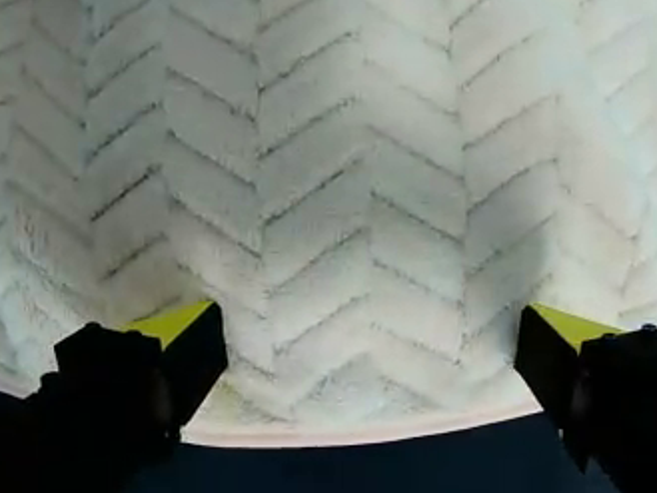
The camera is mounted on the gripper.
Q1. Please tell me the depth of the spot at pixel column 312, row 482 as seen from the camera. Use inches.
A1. The depth is 4.6 in.

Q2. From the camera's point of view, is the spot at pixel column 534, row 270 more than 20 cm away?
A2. no

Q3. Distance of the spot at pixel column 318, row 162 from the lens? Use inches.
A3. It's roughly 3.9 in from the lens.

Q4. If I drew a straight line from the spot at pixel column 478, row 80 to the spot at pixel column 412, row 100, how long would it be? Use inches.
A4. Approximately 0.7 in.

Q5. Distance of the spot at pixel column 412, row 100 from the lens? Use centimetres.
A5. I'd estimate 9.7 cm.

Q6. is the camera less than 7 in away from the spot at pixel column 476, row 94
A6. yes

